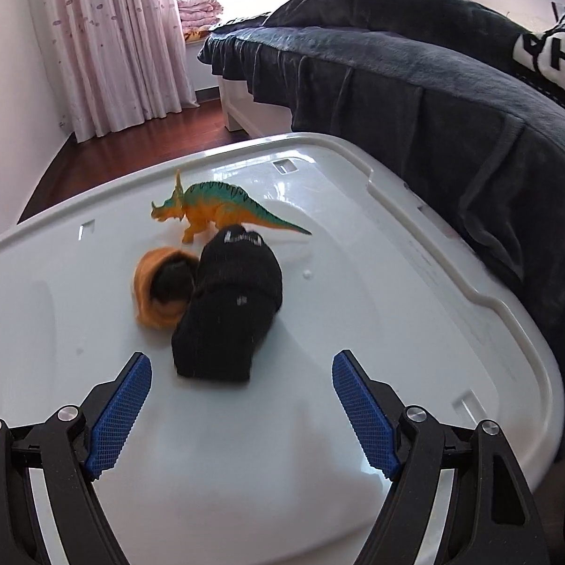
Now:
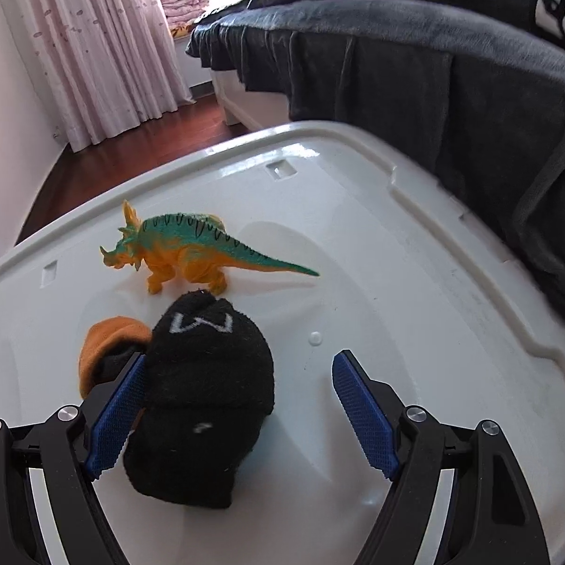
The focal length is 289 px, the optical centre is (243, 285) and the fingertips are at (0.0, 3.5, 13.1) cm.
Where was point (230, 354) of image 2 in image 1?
[261, 257]
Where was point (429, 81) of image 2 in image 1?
[404, 107]
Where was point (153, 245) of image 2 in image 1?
[197, 202]
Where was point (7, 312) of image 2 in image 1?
[41, 261]
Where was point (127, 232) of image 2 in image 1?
[177, 190]
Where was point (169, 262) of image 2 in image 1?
[206, 216]
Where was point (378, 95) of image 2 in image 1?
[366, 115]
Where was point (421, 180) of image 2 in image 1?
[391, 181]
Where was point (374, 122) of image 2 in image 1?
[360, 136]
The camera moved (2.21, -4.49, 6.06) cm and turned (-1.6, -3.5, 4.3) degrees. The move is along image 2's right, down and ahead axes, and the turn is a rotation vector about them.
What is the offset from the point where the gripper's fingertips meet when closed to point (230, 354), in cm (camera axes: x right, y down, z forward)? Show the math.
Same point in image 1: (261, 257)
Lens distortion: small
With the camera's turn undone = (261, 257) rotated by (1.6, 3.5, -4.3) degrees = (276, 247)
Shift in y = 247 - 354 = -107 px
Pixels from centre = 247 - 285 = -38 px
Depth = (focal length × move down - pixels from centre × move ahead) / shift = (289 × (-4.49) - (-38) × 6.06) / (-107) = (-1297.61 - (-230.28)) / (-107) = -1067.33 / (-107) = 10.0 cm
Right of the camera = (x - centre x) × depth / focal length = (230 - 243) × 10.0 / 289 = -0.4 cm
Down from the camera = (y - centre y) × depth / focal length = (354 - 285) × 10.0 / 289 = 2.4 cm
Offset = (right, down, depth) - fingertips = (-0.4, 2.4, 10.0) - (0.0, 3.5, 13.1) = (-0.4, -1.1, -3.1) cm
If I closed now, would that point be between the fingertips? maybe
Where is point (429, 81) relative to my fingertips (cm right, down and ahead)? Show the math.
Same point in image 1: (404, 107)
Lens distortion: too large to triangulate
Depth by eye ≈ 14.3 cm
Right of the camera ≈ 14.1 cm
Down from the camera ≈ -15.5 cm
Offset = (right, down, depth) - fingertips = (14.1, -15.5, 14.3) - (0.0, 3.5, 13.1) = (14.1, -19.0, 1.2) cm
If I closed now, would that point be between the fingertips? no
